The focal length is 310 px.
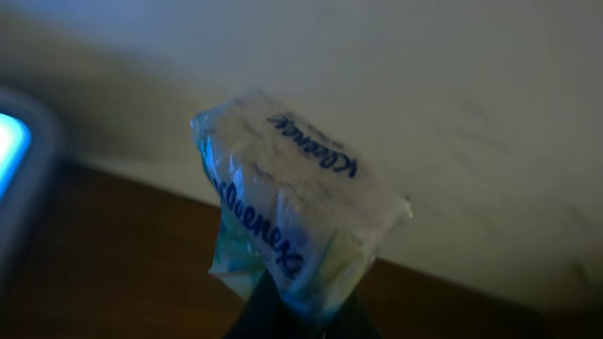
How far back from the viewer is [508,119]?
197mm

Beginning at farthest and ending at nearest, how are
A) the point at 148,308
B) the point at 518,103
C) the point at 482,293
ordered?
1. the point at 482,293
2. the point at 148,308
3. the point at 518,103

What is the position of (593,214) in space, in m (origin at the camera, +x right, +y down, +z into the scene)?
(0.267, 0.042, 0.275)

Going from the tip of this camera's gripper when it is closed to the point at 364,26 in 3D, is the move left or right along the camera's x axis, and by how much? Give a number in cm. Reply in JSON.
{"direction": "right", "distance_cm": 3.4}

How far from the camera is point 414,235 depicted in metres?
0.314

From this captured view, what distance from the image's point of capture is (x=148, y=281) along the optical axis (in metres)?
0.223

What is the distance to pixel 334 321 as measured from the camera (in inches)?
2.47

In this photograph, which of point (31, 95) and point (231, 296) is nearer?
point (31, 95)

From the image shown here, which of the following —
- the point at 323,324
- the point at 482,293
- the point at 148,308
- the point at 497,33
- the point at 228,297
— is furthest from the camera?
the point at 482,293

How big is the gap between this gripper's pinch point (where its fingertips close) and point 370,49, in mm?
127

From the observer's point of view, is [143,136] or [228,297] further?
[228,297]

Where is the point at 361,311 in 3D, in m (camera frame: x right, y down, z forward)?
(0.013, 0.031, 0.066)

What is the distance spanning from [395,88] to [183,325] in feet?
0.719

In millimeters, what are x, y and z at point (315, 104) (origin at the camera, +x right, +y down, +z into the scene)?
(10, -41, 193)

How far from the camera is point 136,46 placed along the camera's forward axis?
0.165 metres

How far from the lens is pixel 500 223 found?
0.958 ft

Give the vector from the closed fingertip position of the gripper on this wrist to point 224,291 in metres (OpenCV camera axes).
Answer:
(-0.061, 0.067, 0.158)

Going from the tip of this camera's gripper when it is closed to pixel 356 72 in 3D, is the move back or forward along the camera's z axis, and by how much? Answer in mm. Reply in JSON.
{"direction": "forward", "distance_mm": 81}

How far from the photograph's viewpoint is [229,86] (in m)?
0.184

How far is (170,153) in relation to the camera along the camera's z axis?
22.9cm

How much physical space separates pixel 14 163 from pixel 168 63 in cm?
8.8

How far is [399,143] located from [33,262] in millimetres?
251

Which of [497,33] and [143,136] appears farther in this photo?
[143,136]

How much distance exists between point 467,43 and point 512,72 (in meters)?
0.036

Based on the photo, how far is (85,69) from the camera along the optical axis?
176mm

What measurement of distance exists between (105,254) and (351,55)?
21.2cm

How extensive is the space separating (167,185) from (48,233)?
8.5 centimetres
